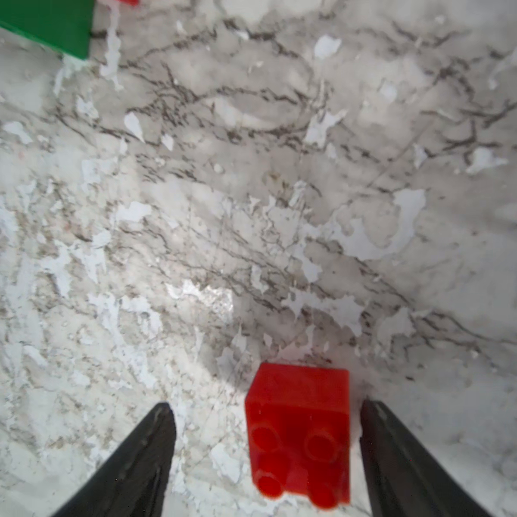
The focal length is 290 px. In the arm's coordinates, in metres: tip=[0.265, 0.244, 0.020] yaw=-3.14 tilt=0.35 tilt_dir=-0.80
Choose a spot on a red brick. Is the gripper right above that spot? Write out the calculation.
Red brick: at (297, 425)
Spot straight below the gripper: (263, 422)
Error right in the picture ≈ 0.012 m
Error up in the picture ≈ 0.007 m
Picture right, in the arm's axes = (cos(yaw), sin(yaw)) = (cos(-3.14), sin(-3.14)) = (-1.000, -0.002)
Picture up, in the arm's axes = (-sin(yaw), cos(yaw)) = (0.002, -1.000)
Move = error right × picture right + error up × picture up = 0.012 × (-1.000, -0.002) + 0.007 × (0.002, -1.000) = (-0.012, -0.007) m
Goal = tip + move = (0.265, 0.244) + (-0.012, -0.007) = (0.253, 0.237) m
Distance to move = √((-0.012)² + (-0.007)²) = 0.014 m
Lined up (within 0.02 m)? 0.014 < 0.02, so yes
